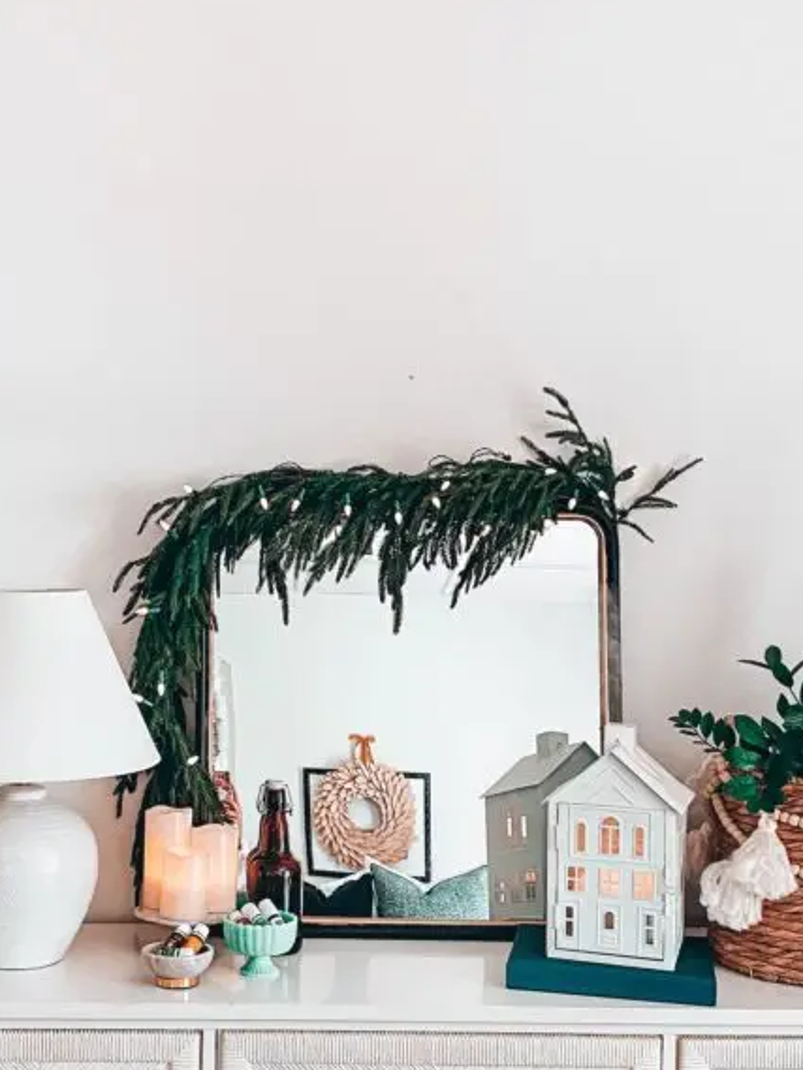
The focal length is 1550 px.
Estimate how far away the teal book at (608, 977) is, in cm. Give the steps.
Edges: (506, 960), (716, 975)
True span ≈ 28.8 cm
Span in the image = sqrt((716 - 506)^2 + (975 - 960)^2) = 211 px
Distance from the camera = focal length * true span / span in the image = 1550 * 28.8 / 211 = 211.6 cm
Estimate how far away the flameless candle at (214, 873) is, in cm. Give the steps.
Edges: (208, 824), (221, 919)
True span ≈ 13.9 cm
Span in the image = sqrt((221 - 208)^2 + (919 - 824)^2) = 96 px
Distance from the camera = focal length * true span / span in the image = 1550 * 13.9 / 96 = 224.4 cm
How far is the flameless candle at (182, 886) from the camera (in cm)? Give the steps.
Edges: (177, 850), (186, 923)
True span ≈ 10.4 cm
Span in the image = sqrt((186 - 177)^2 + (923 - 850)^2) = 74 px
Distance from the camera = focal length * true span / span in the image = 1550 * 10.4 / 74 = 217.8 cm
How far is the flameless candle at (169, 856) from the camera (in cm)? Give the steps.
Edges: (170, 807), (164, 917)
True span ≈ 15.8 cm
Span in the image = sqrt((170 - 164)^2 + (917 - 807)^2) = 110 px
Distance from the camera = focal length * true span / span in the image = 1550 * 15.8 / 110 = 222.6 cm
